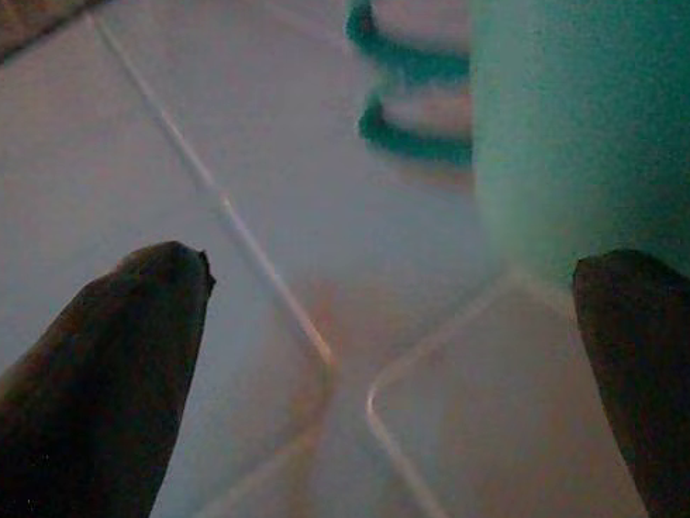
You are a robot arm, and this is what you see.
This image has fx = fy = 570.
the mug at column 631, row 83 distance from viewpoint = 8.6 cm.
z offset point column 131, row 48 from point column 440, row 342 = 22.9 cm.
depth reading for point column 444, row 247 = 16.4 cm.
